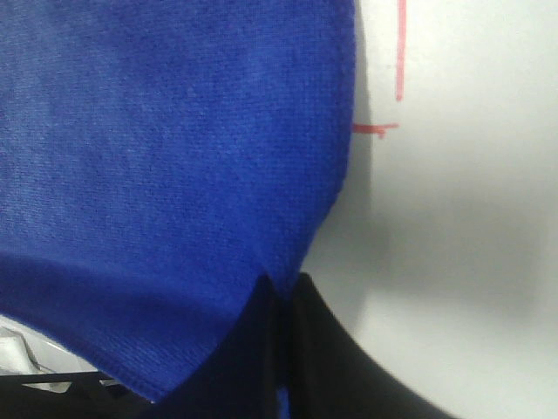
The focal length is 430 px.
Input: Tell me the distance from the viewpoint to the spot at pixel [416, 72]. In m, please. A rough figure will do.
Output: 0.10
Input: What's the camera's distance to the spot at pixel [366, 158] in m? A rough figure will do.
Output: 0.11
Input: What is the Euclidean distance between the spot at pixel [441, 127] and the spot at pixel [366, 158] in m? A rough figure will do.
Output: 0.02
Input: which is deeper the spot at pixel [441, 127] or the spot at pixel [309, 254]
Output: spot at pixel [309, 254]
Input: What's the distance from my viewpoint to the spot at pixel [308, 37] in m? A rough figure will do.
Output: 0.10
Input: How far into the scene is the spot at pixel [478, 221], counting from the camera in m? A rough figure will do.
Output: 0.11
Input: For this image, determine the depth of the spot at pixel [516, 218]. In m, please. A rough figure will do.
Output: 0.10
